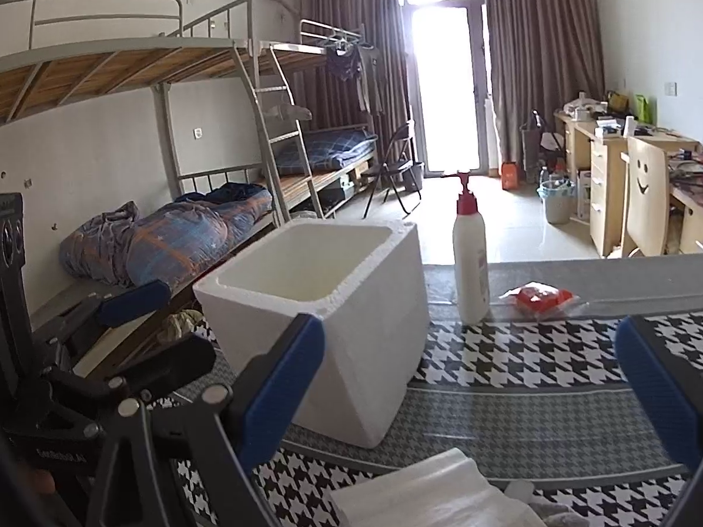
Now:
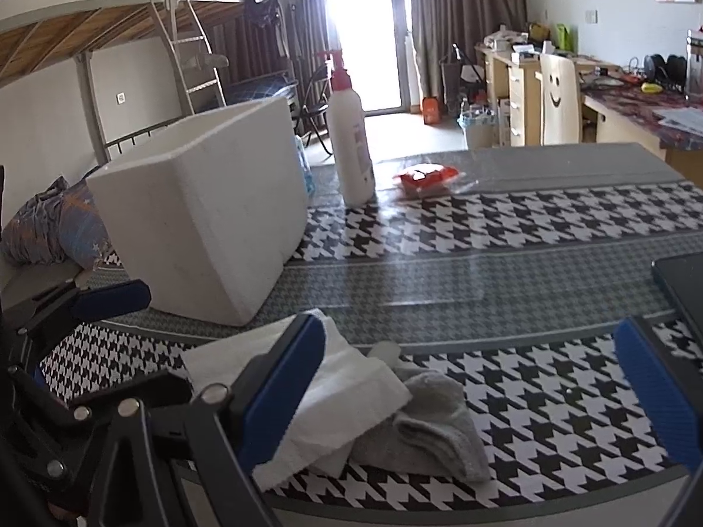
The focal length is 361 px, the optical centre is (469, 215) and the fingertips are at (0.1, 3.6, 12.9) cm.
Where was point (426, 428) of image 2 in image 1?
out of view
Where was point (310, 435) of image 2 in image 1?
out of view
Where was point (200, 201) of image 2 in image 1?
[345, 352]
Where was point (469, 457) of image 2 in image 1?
out of view
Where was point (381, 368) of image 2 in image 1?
[525, 511]
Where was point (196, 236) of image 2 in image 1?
[339, 382]
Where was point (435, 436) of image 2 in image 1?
out of view
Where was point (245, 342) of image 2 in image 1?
[396, 485]
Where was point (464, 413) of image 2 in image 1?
out of view
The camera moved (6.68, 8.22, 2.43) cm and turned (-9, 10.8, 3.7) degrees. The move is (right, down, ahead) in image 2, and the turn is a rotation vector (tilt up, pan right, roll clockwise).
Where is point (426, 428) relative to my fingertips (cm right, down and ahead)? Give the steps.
Match in image 1: out of view, so can't triangulate
Depth by eye ≈ 17.0 cm
Right of the camera ≈ -2.3 cm
Down from the camera ≈ 11.5 cm
Offset = (right, down, depth) − fingertips = (-2.3, 11.5, 17.0) − (0.1, 3.6, 12.9) = (-2.4, 7.9, 4.1) cm
Between the fingers? no
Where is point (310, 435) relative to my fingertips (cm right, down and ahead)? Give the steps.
Match in image 1: out of view, so can't triangulate
Depth by eye ≈ 15.2 cm
Right of the camera ≈ -8.4 cm
Down from the camera ≈ 11.7 cm
Offset = (right, down, depth) − fingertips = (-8.4, 11.7, 15.2) − (0.1, 3.6, 12.9) = (-8.5, 8.1, 2.3) cm
Between the fingers? no
